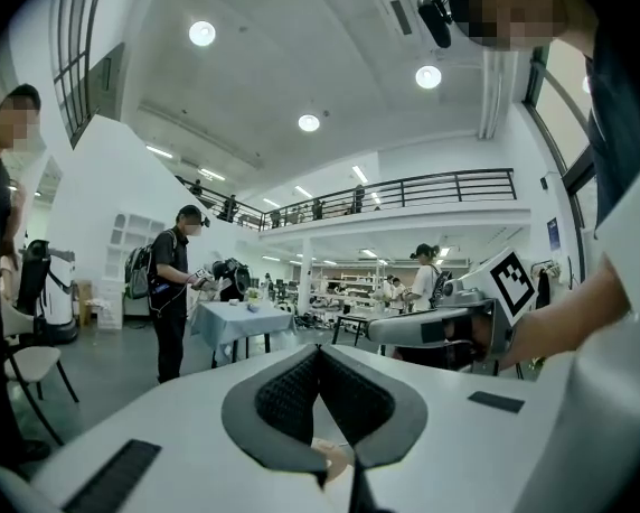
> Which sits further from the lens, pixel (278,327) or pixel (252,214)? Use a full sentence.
Out of pixel (252,214) and pixel (278,327), the one further from the camera is pixel (252,214).
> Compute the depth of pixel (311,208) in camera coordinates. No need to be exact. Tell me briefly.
The photo places pixel (311,208) at a depth of 6.2 m.
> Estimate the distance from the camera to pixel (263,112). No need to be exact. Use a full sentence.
Seen from the camera, pixel (263,112) lies at a depth of 4.5 m.
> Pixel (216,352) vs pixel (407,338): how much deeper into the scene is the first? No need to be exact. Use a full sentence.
The front-to-back separation from pixel (407,338) back to pixel (216,352) is 1.0 m.
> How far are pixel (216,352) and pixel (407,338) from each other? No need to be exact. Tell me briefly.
The distance of pixel (216,352) from pixel (407,338) is about 1.5 m.
